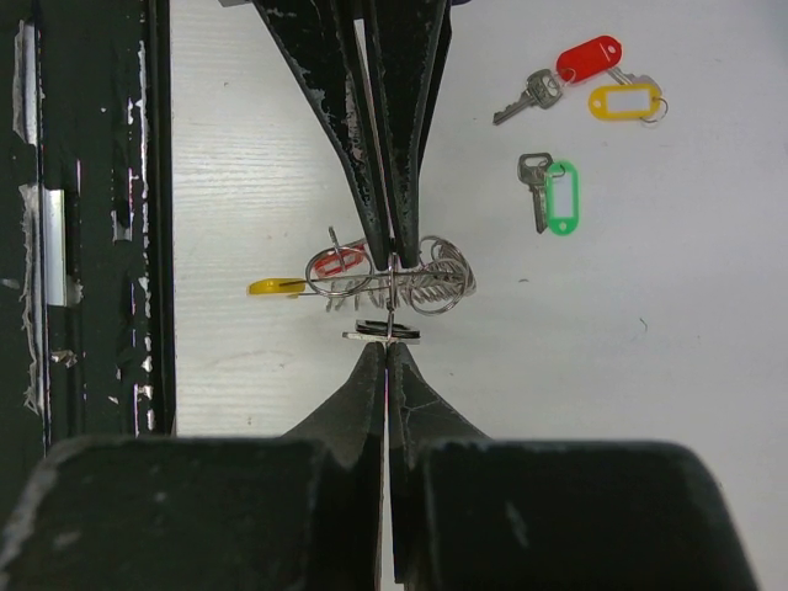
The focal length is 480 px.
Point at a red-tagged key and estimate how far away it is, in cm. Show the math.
Position in the image: (590, 58)
Opposite edges: (582, 43), (596, 76)
Apparent size = sqrt((596 - 582)^2 + (76 - 43)^2) = 36 px
Actual size ≈ 2.3 cm
Depth = focal length * actual size / apparent size = 480 * 2.3 / 36 = 30.7 cm
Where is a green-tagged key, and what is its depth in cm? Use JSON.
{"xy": [560, 196], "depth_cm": 31.6}
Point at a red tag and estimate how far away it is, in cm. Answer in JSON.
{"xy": [334, 264], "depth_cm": 30.0}
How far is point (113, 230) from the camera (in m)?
0.29
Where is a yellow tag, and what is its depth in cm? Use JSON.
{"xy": [622, 101], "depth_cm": 32.0}
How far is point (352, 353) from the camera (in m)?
0.30
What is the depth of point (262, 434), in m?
0.30
